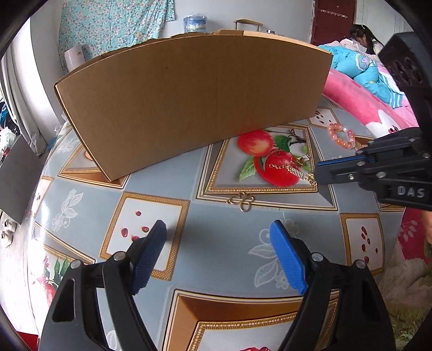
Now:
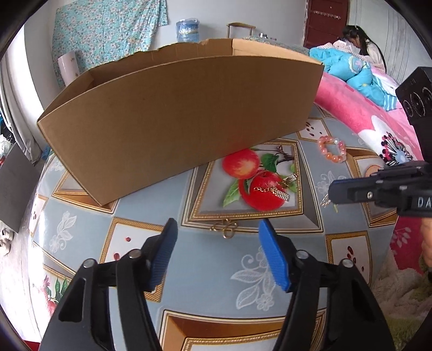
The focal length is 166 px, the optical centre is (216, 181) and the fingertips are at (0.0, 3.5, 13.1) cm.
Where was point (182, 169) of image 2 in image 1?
[196, 145]
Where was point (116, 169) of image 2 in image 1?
[130, 140]
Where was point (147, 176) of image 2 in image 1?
[161, 151]
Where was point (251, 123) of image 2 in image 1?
[265, 103]
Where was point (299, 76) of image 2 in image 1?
[309, 63]
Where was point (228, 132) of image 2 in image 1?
[243, 110]
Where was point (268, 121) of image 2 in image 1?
[281, 104]
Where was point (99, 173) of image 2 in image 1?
[112, 143]
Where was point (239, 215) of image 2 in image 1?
[256, 190]
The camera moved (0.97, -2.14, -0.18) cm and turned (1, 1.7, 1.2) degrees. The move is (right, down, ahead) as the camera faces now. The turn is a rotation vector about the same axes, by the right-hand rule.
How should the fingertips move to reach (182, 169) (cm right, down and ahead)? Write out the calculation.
Match in image 1: (196, 145)
Lens distortion: small
Corrected for the turn = (196, 145) rotated by (-1, -1.7, -1.2) degrees = (190, 148)
Parallax in y = 148 − 169 = -21 px
Pixels from centre = 148 − 181 = -33 px
Depth = (focal length × move down − pixels from centre × move ahead) / parallax = (166 × (-2.14) − (-33) × (-0.18)) / (-21) = (-355.24 − 5.94) / (-21) = -361.18 / (-21) = 17.2 cm
Right of the camera = (x − centre x) × depth / focal length = (182 − 216) × 17.2 / 166 = -3.5 cm
Down from the camera = (y − centre y) × depth / focal length = (169 − 181) × 17.2 / 166 = -1.2 cm
From the fingertips = (right, down, depth) − fingertips = (-3.5, -1.2, 17.2) − (0.0, 3.5, 13.1) = (-3.5, -4.7, 4.1) cm
Between the fingers? no
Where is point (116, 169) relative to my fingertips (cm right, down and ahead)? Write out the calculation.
Match in image 1: (130, 140)
Lens distortion: too large to triangulate
Estimated depth ≈ 12.6 cm
Right of the camera ≈ -8.8 cm
Down from the camera ≈ -1.1 cm
From the fingertips = (right, down, depth) − fingertips = (-8.8, -1.1, 12.6) − (0.0, 3.5, 13.1) = (-8.8, -4.6, -0.5) cm
Between the fingers? no
